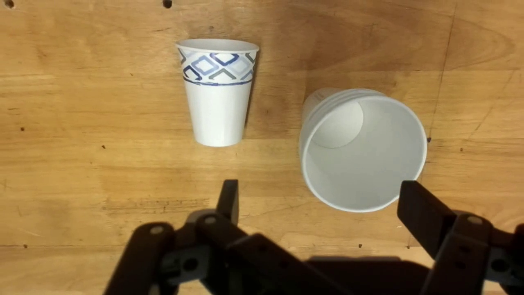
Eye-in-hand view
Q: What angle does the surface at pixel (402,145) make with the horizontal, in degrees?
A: 78
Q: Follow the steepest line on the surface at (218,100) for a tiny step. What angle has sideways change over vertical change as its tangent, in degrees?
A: 70
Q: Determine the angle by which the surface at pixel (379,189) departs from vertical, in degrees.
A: 13
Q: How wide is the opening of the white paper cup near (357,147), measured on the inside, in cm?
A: 8.3
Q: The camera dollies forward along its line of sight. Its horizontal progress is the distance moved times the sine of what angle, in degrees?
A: 21
